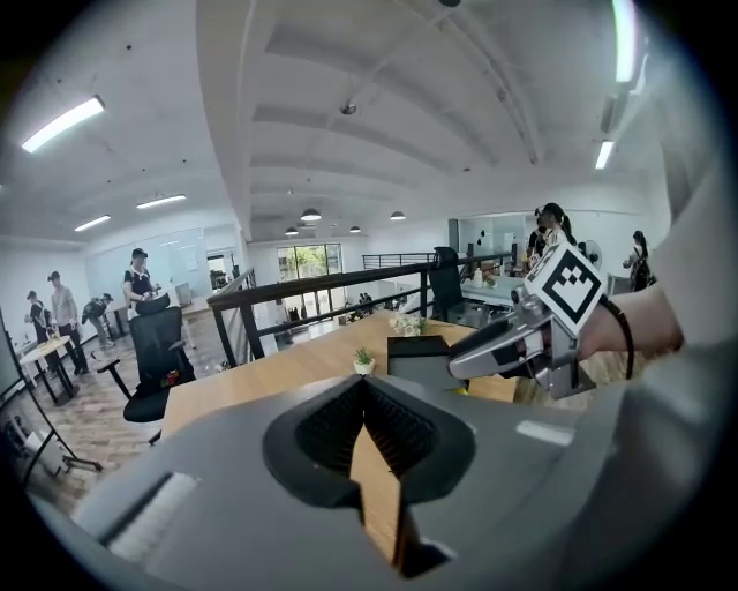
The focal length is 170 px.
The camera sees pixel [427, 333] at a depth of 31.2 in.
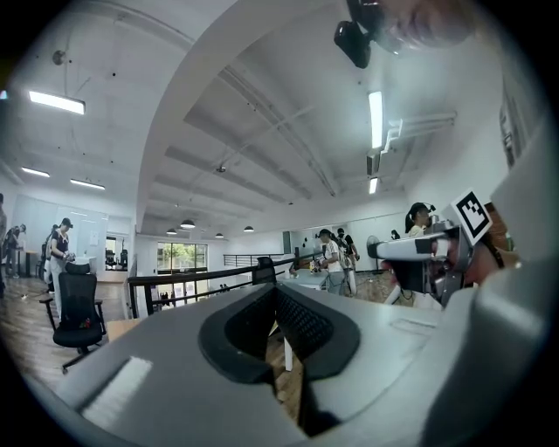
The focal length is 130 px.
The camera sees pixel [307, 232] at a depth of 289.3 in.
